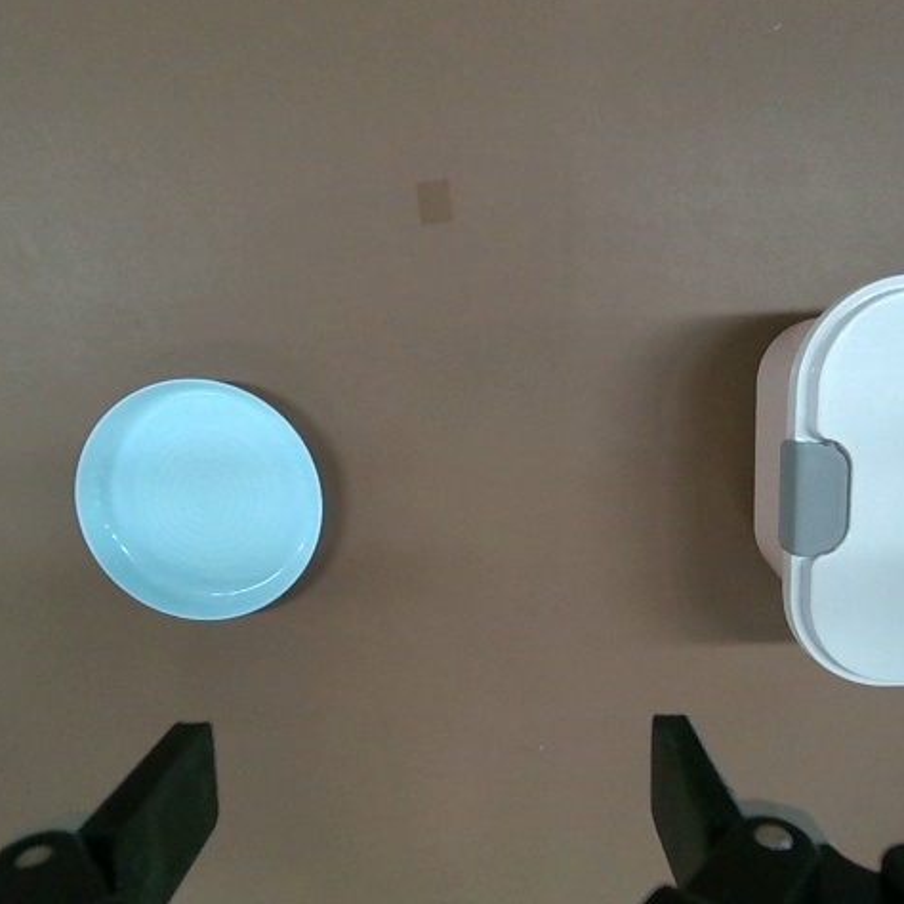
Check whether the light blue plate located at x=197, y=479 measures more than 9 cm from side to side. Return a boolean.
true
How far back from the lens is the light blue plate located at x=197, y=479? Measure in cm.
Approximately 56.1 cm.
